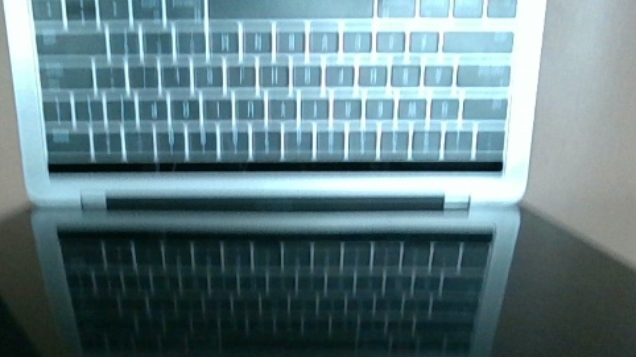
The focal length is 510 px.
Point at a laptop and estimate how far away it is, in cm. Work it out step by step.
Position in the image: (234, 62)
Edge pixels: (12, 65), (539, 65)
Size in pixels = 539 - 12 = 527 px
Actual size ~ 30.1 cm
Depth = focal length * actual size / size in pixels = 510 * 30.1 / 527 = 29.1 cm
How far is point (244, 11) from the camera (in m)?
0.28
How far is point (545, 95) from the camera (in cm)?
29.7
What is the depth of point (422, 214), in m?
0.30
